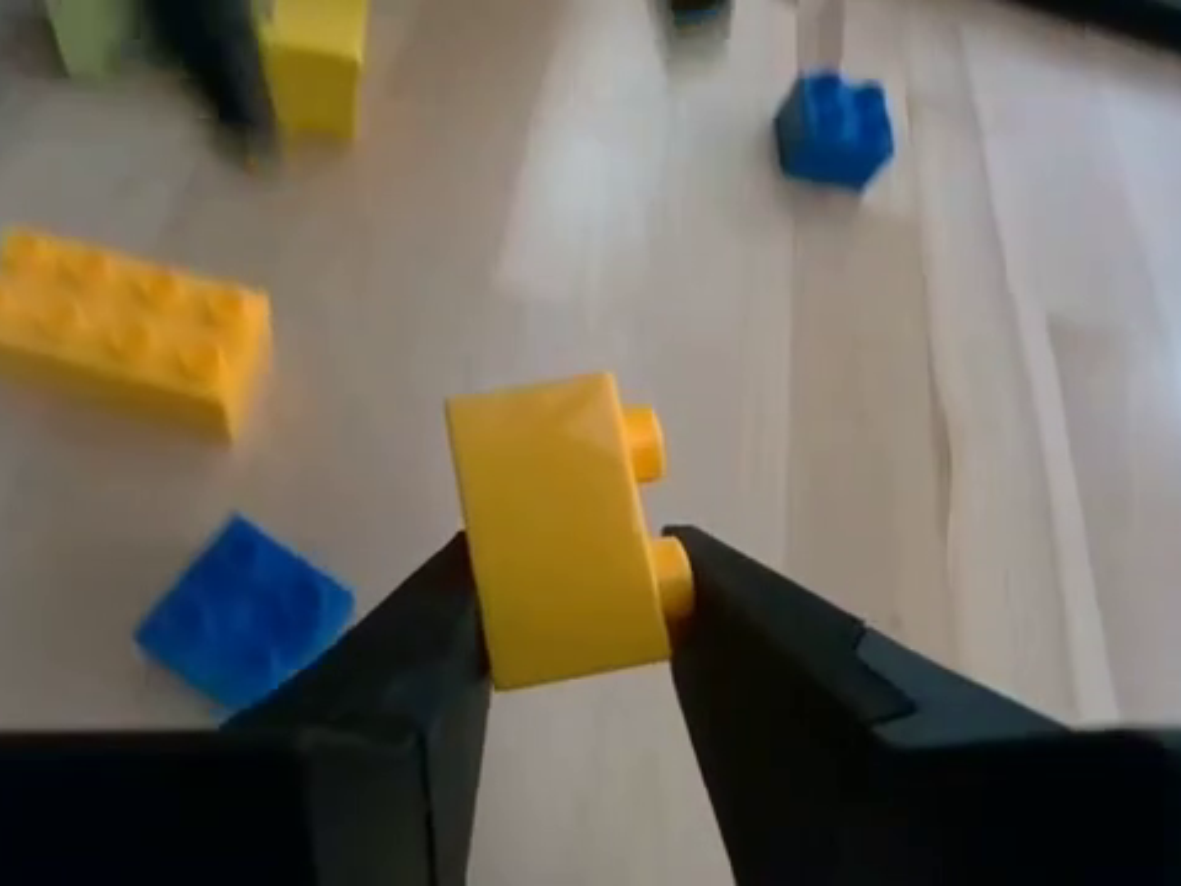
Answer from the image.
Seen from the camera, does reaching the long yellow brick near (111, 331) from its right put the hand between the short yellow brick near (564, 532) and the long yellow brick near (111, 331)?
Yes.
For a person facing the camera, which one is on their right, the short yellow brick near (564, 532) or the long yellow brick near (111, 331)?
The long yellow brick.
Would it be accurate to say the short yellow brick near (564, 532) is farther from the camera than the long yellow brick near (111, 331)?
No.
